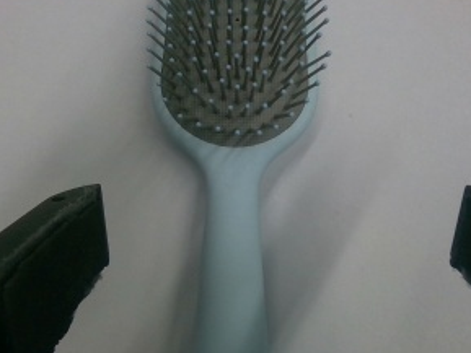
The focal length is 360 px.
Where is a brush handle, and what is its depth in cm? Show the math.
Pixel: (232, 348)
Edge pixels: (202, 266), (261, 266)
Apparent size = 261 - 202 = 59 px
Actual size ≈ 2.2 cm
Depth = focal length × actual size / apparent size = 360 × 2.2 / 59 = 13.4 cm
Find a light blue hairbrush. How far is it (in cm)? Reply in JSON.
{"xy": [237, 65], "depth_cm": 13.3}
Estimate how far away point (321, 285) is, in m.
0.15
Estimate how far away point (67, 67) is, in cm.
17.0
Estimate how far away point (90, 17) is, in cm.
17.7
